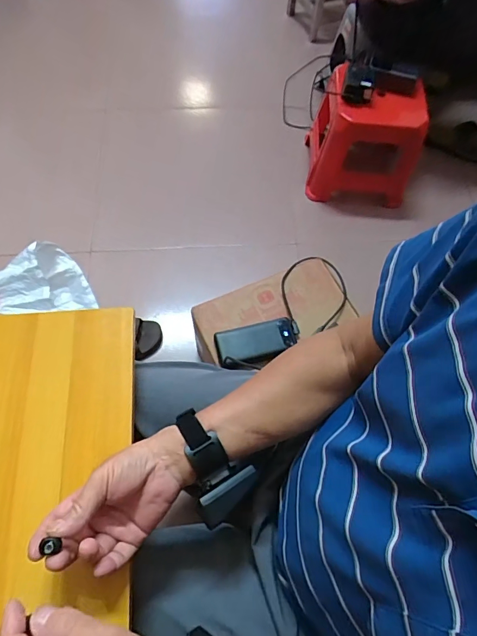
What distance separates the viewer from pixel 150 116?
4.313 ft

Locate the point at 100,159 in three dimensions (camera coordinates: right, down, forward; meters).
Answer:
(-0.491, -0.564, 1.424)

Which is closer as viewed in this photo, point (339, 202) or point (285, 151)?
point (339, 202)

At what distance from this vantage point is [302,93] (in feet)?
4.184

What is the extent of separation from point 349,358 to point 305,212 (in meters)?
0.810

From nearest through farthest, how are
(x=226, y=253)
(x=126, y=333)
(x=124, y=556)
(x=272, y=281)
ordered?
(x=124, y=556) → (x=126, y=333) → (x=272, y=281) → (x=226, y=253)

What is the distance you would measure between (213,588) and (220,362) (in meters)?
0.363

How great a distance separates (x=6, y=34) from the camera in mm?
1311

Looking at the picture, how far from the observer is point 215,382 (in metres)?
0.560

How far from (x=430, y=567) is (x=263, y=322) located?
580 mm

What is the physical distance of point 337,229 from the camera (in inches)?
44.96

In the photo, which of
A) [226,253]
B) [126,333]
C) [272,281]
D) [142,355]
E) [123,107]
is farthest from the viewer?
[123,107]

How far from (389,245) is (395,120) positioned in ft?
1.084

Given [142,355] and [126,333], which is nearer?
[126,333]

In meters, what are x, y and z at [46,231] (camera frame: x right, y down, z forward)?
(-0.735, -0.332, 1.535)

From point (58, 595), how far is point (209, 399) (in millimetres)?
261

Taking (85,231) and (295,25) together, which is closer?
(295,25)

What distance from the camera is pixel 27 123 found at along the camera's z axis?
4.608 feet

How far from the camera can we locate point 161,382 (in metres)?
0.545

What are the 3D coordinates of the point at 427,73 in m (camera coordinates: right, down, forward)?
(0.519, -0.669, 1.099)

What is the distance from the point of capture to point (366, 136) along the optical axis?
3.285 feet

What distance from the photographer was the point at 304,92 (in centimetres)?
127.2

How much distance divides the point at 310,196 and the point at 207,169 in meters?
0.450
